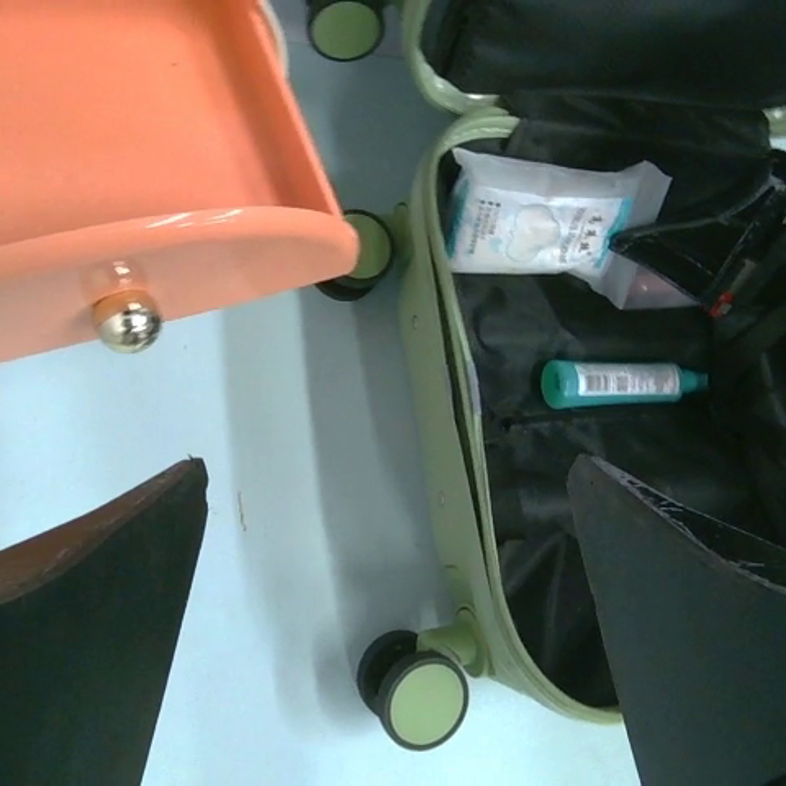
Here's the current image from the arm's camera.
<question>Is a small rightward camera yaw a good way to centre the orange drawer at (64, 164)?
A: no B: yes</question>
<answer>A: no</answer>
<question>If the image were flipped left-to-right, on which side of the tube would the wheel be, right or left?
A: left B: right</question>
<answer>B: right</answer>
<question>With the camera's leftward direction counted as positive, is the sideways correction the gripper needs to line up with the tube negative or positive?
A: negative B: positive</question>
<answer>A: negative</answer>
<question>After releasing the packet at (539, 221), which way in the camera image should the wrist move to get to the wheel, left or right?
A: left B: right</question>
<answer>A: left</answer>
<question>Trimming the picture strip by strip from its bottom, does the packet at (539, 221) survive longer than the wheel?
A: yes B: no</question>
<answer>A: yes</answer>
